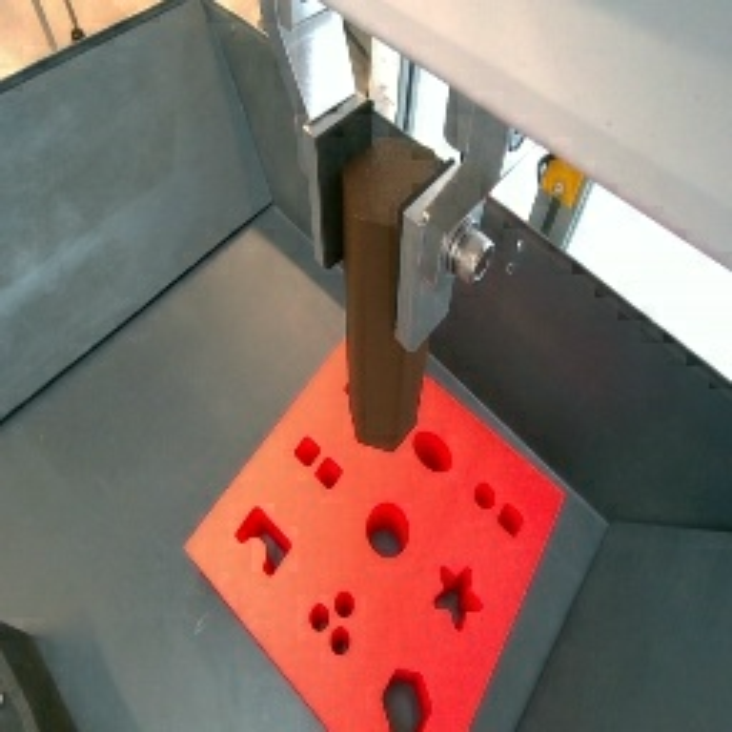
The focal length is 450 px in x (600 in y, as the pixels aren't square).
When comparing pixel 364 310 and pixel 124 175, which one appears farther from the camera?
pixel 124 175

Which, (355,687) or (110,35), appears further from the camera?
(110,35)

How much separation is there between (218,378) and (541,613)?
363 millimetres

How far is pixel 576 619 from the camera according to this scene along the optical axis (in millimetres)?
385

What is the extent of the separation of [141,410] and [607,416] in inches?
17.77

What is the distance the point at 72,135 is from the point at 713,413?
0.62m

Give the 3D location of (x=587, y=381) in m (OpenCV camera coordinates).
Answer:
(0.198, 0.010, 0.383)

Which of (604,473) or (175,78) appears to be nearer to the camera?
(604,473)

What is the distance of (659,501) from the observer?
0.39m

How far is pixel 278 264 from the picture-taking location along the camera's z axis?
1.838 ft

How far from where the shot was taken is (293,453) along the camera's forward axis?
0.40m

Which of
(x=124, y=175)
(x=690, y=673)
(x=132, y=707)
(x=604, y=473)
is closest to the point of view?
(x=690, y=673)

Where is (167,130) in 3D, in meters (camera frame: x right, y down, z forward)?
(-0.226, -0.210, 0.527)

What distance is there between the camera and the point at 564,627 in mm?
386

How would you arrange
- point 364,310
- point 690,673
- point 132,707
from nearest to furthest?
point 364,310 → point 690,673 → point 132,707

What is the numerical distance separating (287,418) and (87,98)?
0.35 m

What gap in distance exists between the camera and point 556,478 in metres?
0.45

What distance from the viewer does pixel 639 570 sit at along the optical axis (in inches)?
14.93

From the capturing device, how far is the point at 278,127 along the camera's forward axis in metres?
0.51

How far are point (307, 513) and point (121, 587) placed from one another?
0.18 metres

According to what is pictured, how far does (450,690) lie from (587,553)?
184mm

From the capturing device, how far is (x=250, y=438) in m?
0.46

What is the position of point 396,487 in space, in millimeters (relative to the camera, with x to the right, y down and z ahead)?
(33, 79, 387)
